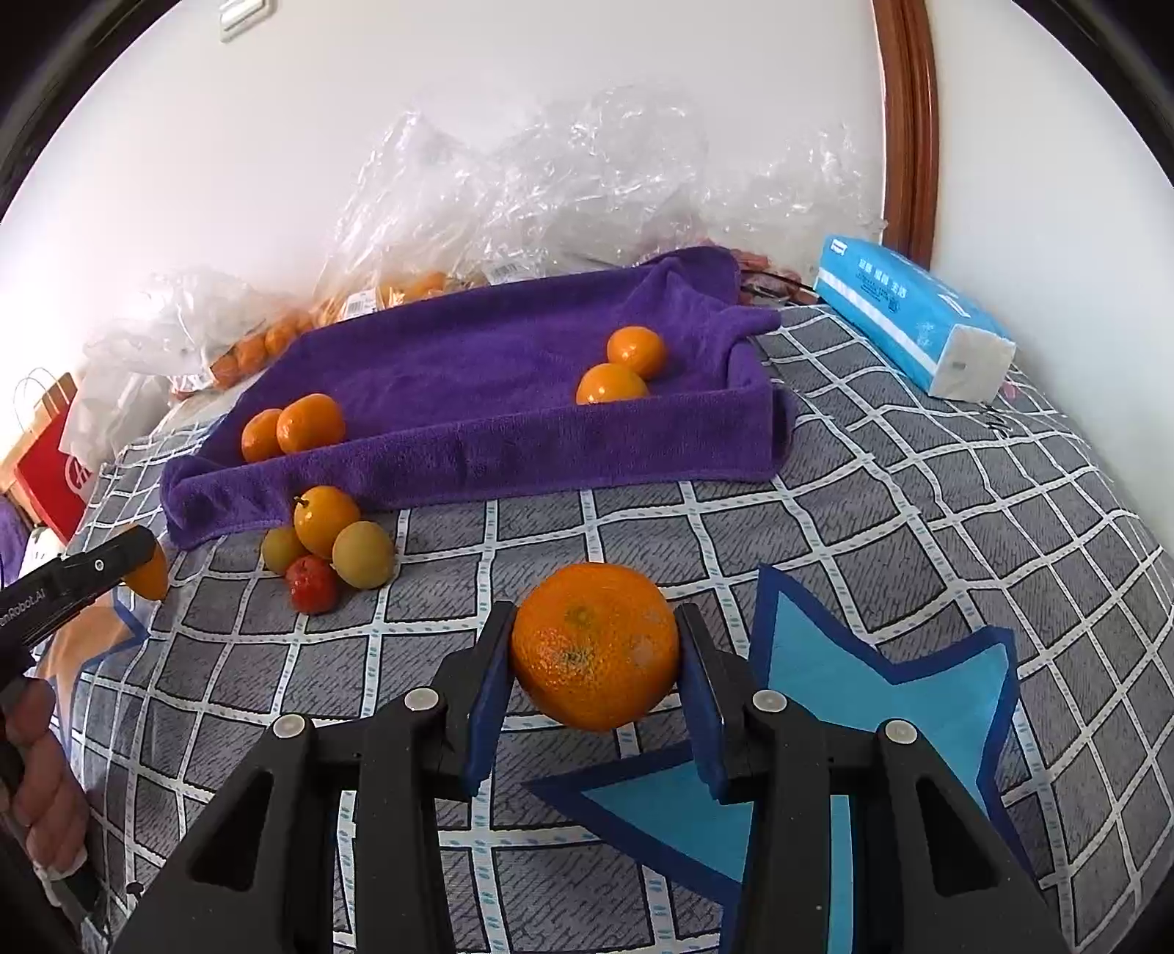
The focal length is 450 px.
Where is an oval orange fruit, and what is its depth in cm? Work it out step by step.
Position in the image: (593, 643)
Edge pixels: (511, 646), (679, 646)
Size in the image = 679 - 511 = 168 px
Actual size: about 3.8 cm
Distance from the camera = focal length * actual size / size in the image = 450 * 3.8 / 168 = 10.2 cm
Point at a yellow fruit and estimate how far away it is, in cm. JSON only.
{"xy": [365, 551], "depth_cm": 16.1}
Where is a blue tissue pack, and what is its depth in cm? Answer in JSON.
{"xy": [955, 352], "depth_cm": 19.7}
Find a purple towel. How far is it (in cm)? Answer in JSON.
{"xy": [454, 392], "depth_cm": 26.7}
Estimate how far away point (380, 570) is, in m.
0.16
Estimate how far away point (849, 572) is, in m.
0.15
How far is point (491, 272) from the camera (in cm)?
35.4
